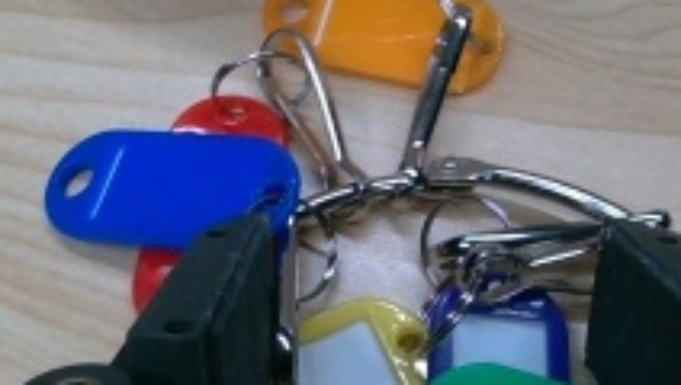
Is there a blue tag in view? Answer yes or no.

Yes

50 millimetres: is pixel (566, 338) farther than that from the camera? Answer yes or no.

Yes

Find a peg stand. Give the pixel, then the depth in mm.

This photo doesn't show any peg stand.

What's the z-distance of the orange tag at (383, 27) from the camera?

137 millimetres

